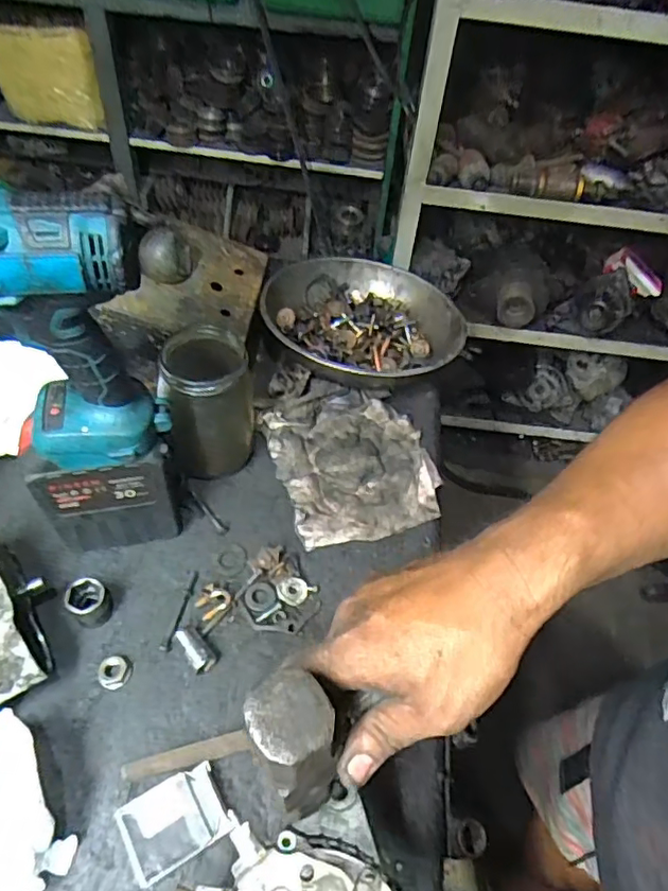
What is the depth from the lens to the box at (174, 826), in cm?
43.8
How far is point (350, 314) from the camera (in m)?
0.716
